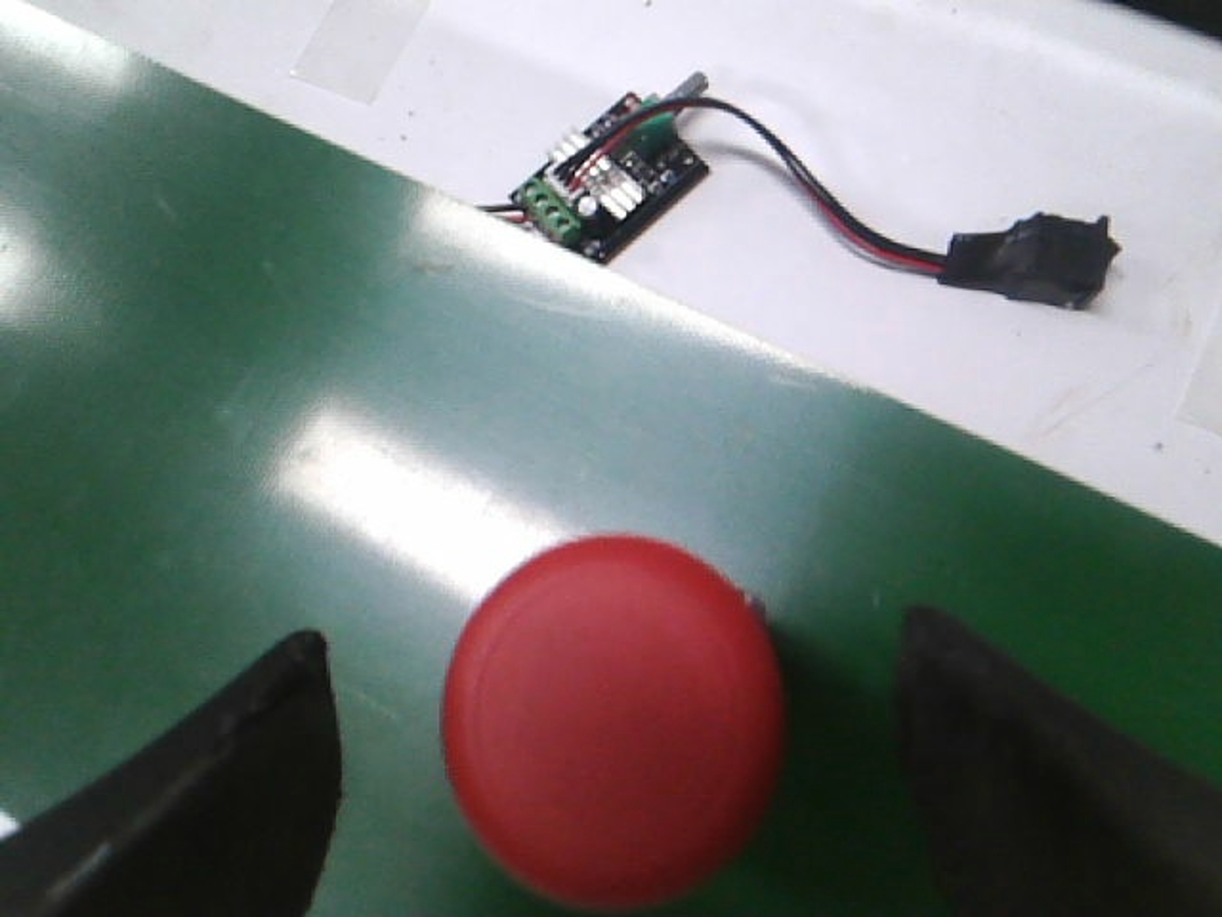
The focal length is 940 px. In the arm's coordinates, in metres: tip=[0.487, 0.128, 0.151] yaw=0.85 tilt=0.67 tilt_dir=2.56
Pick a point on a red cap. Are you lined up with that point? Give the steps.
Red cap: at (615, 717)
Going straight down, the gripper lands at: (628, 695)
Error right in the picture ≈ 0.000 m
Error up in the picture ≈ -0.003 m
Picture right, in the arm's axes = (cos(yaw), sin(yaw)) = (cos(0.85), sin(0.85)) = (0.660, 0.751)
Picture up, in the arm's axes = (-sin(yaw), cos(yaw)) = (-0.751, 0.660)
Move = error right · picture right + error up · picture up = 0.000 · (0.660, 0.751) + (-0.003) · (-0.751, 0.660) = (0.002, -0.002) m
Target = tip + move = (0.487, 0.128) + (0.002, -0.002) = (0.489, 0.126) m
Distance to move = √(0.002² + (-0.002)²) = 0.003 m
Lined up (within 0.02 m)? 0.003 < 0.02, so yes
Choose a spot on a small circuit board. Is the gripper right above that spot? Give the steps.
Small circuit board: at (611, 176)
Going straight down, the gripper lands at: (628, 695)
Error right in the picture ≈ -0.012 m
Error up in the picture ≈ 0.147 m
Picture right, in the arm's axes = (cos(yaw), sin(yaw)) = (cos(0.85), sin(0.85)) = (0.660, 0.751)
Picture up, in the arm's axes = (-sin(yaw), cos(yaw)) = (-0.751, 0.660)
Move = error right · picture right + error up · picture up = -0.012 · (0.660, 0.751) + 0.147 · (-0.751, 0.660) = (-0.118, 0.088) m
Target = tip + move = (0.487, 0.128) + (-0.118, 0.088) = (0.369, 0.216) m
Distance to move = √((-0.118)² + 0.088²) = 0.147 m
Lined up (within 0.02 m)? 0.147 ≥ 0.02, so no
